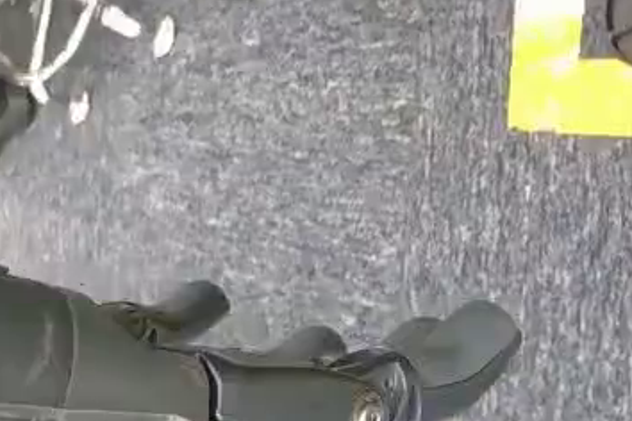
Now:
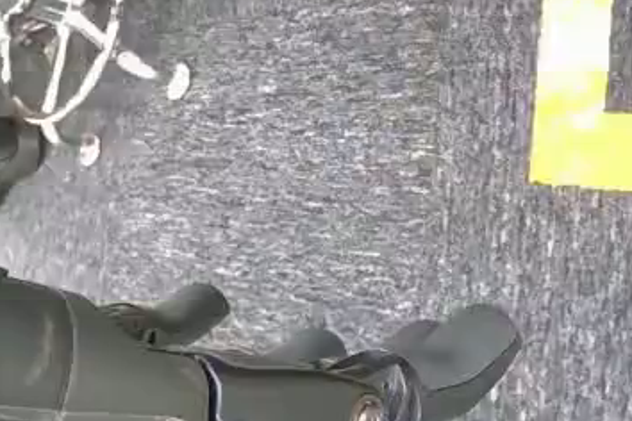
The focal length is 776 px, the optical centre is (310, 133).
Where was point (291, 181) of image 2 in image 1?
[277, 132]
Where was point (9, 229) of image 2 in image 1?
[4, 186]
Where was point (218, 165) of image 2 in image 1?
[206, 118]
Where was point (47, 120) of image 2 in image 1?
[35, 78]
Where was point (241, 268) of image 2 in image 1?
[232, 218]
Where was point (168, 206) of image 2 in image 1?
[158, 159]
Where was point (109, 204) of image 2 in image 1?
[101, 159]
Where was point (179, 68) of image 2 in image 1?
[164, 23]
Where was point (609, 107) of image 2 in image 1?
[584, 53]
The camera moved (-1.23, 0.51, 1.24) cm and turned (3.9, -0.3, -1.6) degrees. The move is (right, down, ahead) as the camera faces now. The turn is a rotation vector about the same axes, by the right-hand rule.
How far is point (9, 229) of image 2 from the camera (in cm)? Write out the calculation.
In image 1: (4, 186)
Lens distortion: small
With the camera's turn undone = (4, 186) rotated by (-3.9, 0.3, 1.6) degrees = (5, 231)
Parallax in x = 5 - 9 = -4 px, too small to triangulate
Depth ≈ 118.2 cm
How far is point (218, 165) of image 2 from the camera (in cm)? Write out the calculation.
In image 1: (206, 118)
Lens distortion: small
With the camera's turn undone = (206, 118) rotated by (-3.9, 0.3, 1.6) degrees = (210, 168)
Parallax in x = 210 - 218 = -8 px, too small to triangulate
Depth ≈ 89.2 cm
